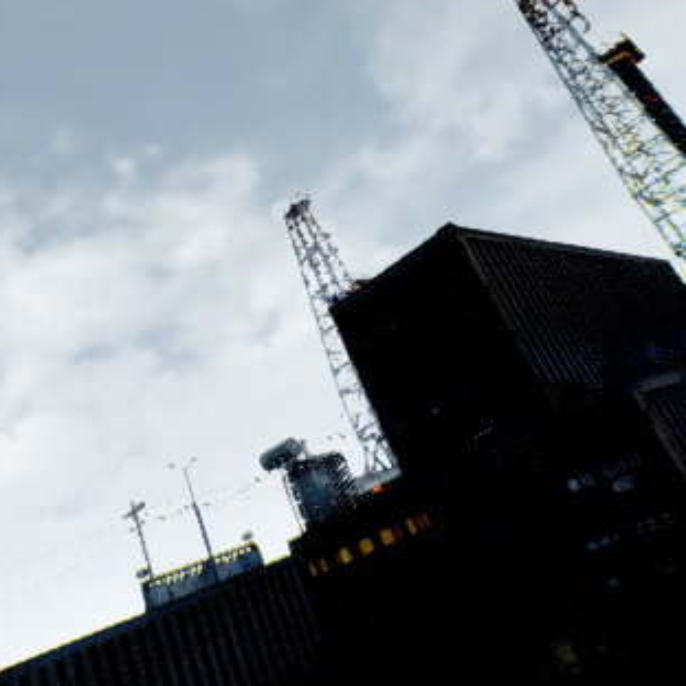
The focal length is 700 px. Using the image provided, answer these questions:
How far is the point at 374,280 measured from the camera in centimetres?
1138

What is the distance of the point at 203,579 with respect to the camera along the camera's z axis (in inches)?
2151

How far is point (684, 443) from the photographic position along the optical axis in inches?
324

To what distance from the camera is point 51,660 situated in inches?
453

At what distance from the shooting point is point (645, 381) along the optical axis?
328 inches

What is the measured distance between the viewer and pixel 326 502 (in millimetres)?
31139

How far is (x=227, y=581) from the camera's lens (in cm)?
1459

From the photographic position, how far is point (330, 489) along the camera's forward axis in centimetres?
3171

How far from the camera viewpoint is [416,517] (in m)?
9.38
